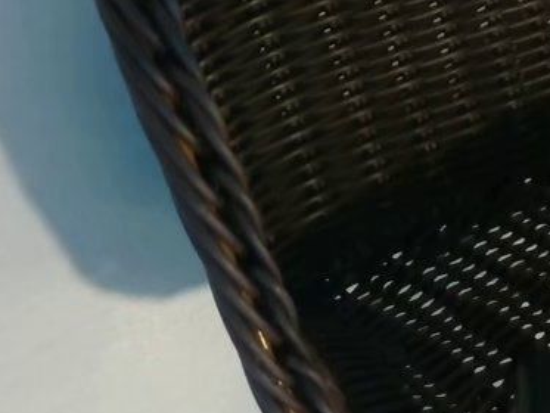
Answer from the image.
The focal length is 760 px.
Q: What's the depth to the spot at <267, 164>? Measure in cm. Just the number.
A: 26.5
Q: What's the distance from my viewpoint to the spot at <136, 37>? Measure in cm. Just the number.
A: 16.8
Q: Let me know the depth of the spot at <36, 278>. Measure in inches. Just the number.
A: 10.1
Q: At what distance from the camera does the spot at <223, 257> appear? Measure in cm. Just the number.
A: 18.2
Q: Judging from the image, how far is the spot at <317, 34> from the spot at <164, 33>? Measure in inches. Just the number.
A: 4.1
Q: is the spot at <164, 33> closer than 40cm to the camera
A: yes
